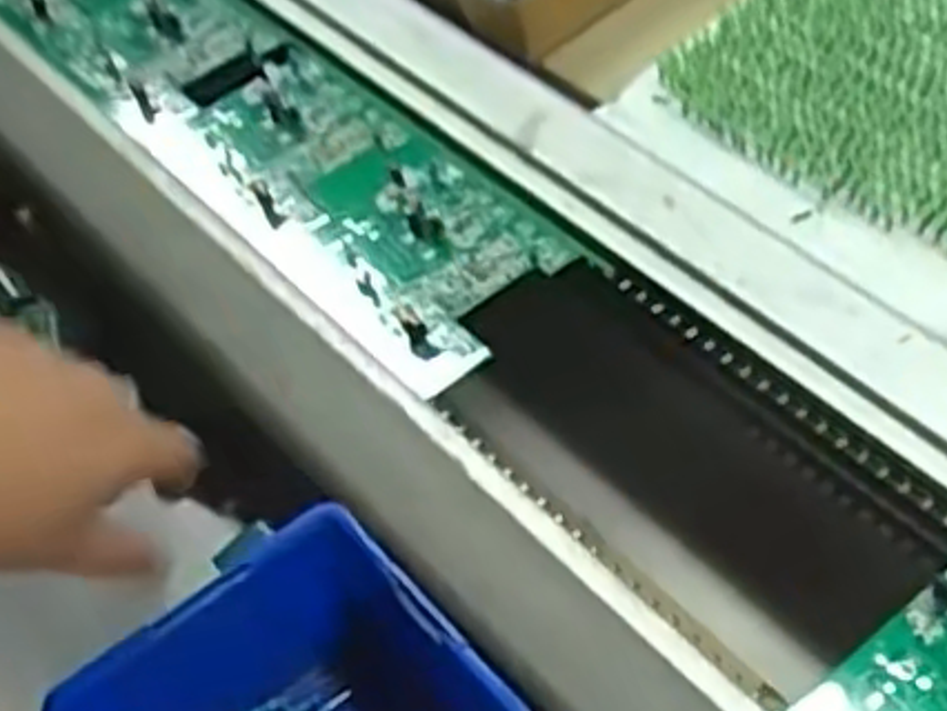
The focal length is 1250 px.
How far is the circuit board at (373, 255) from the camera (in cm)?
55.5
